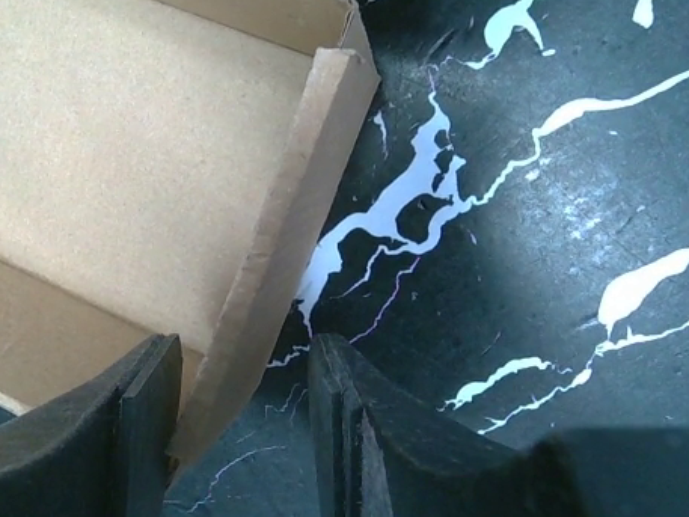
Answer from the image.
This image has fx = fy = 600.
**Advance the TCP 10 cm along its approach direction: would it remain short of the open-topped paper box at (55, 166)?**
No.

**The open-topped paper box at (55, 166) left of the gripper?**
Yes.

